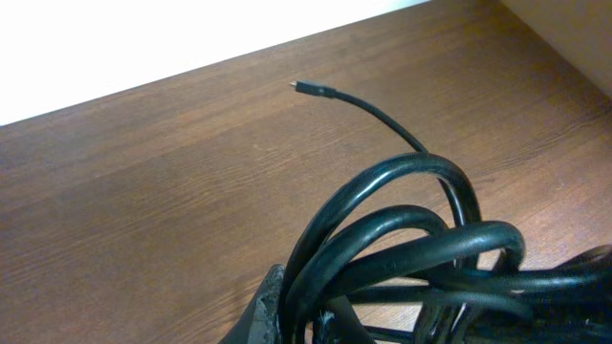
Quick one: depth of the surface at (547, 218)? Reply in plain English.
19.7in from the camera.
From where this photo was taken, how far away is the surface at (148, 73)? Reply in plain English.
Close to 20.6in.
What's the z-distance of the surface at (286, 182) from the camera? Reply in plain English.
I'd say 18.9in.
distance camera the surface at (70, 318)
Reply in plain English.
Roughly 14.6in.
